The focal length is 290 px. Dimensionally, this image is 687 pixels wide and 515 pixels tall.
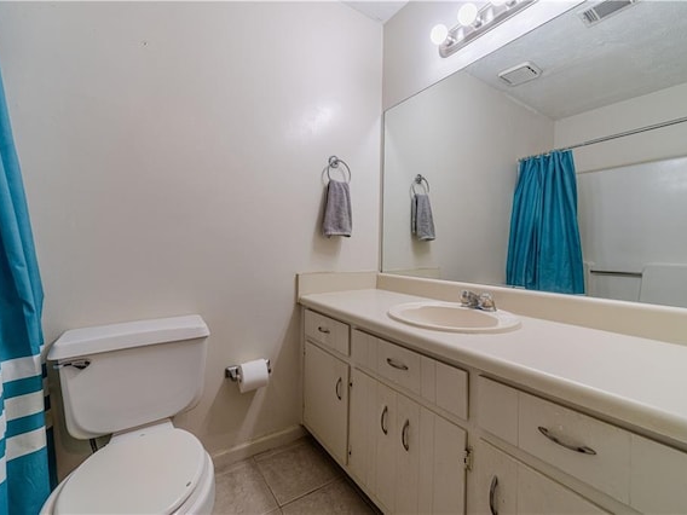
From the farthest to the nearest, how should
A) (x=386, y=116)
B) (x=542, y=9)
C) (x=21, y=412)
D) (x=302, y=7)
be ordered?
(x=386, y=116) → (x=302, y=7) → (x=542, y=9) → (x=21, y=412)

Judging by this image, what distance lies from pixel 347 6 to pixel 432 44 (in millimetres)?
571

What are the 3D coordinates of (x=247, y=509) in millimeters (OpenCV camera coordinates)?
(-389, 1026, 1194)

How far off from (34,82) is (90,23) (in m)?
0.31

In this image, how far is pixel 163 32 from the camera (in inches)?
48.6

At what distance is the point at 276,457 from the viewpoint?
1488mm

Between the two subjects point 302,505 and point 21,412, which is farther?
point 302,505

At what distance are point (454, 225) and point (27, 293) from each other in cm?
169

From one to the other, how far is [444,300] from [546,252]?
0.47 metres

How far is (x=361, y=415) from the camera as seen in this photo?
116 cm

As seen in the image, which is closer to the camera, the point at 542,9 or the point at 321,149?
the point at 542,9

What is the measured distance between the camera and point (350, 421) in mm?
1229

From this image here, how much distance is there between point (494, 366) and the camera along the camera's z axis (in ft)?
2.19

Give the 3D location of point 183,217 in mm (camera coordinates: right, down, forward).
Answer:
(-696, -177, 1287)

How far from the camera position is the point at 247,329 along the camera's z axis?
1457mm

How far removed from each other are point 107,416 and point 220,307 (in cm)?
53

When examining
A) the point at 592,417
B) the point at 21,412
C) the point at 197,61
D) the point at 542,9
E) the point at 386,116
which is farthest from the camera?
the point at 386,116

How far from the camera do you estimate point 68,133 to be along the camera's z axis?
43.0 inches

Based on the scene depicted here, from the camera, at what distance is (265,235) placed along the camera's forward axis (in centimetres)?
148

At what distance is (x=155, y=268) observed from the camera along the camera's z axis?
1.24 m

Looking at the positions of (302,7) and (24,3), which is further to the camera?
(302,7)

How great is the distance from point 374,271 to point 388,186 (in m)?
0.54

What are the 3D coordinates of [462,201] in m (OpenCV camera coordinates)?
(0.63, -0.30, 1.51)
